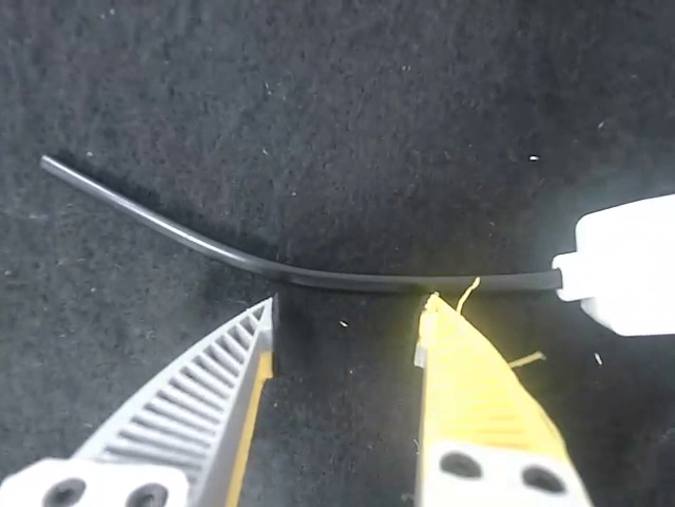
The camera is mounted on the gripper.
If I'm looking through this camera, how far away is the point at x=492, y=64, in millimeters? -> 117 millimeters from the camera.
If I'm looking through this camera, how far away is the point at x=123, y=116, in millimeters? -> 117 millimeters from the camera.
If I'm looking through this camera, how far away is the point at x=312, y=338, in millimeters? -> 128 millimeters from the camera.
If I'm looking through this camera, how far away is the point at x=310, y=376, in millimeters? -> 130 millimeters from the camera.
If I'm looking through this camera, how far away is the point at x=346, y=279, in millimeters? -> 125 millimeters from the camera.
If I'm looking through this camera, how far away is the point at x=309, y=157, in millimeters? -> 120 millimeters from the camera.
